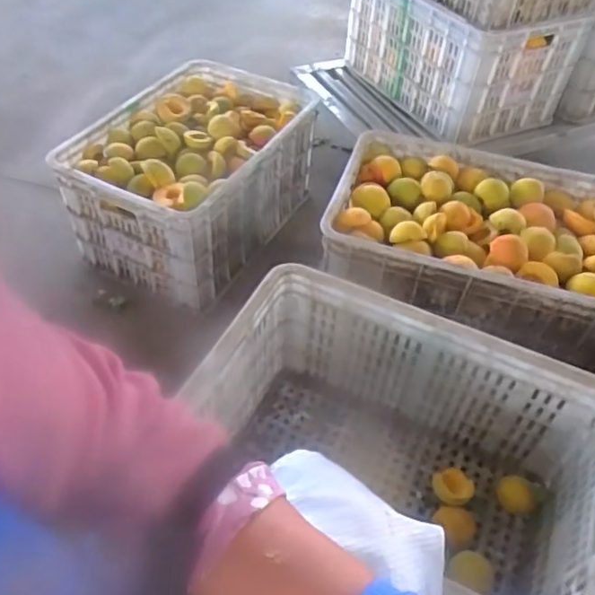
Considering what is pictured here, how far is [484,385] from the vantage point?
0.867m

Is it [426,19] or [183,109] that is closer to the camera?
[183,109]

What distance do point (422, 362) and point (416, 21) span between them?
90.6 cm

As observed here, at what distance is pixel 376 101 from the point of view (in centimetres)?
143.3

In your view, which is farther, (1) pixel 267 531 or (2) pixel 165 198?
(2) pixel 165 198

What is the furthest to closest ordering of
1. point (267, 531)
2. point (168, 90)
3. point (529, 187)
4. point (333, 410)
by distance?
point (168, 90), point (333, 410), point (529, 187), point (267, 531)

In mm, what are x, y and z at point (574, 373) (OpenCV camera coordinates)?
(363, 99, 759)

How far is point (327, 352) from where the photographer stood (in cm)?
99.8

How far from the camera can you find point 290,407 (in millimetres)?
1038

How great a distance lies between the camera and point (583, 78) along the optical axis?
138.0cm

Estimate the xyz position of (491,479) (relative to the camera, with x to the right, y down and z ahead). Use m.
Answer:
(0.298, 0.280, 0.892)

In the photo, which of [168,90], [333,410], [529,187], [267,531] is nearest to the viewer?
[267,531]

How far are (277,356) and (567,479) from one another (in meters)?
0.491

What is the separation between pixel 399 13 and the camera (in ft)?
4.530

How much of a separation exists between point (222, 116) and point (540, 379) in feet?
2.508

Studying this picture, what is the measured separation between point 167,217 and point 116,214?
145 mm

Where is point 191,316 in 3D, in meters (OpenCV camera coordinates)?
(-0.224, 0.039, 1.193)

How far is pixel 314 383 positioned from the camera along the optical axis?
1.059m

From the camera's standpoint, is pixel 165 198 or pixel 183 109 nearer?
pixel 165 198

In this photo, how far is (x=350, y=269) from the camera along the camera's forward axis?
1016 millimetres

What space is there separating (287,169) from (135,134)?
1.098 feet

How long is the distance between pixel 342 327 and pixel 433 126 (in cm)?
74.4

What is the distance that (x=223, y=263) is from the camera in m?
1.152
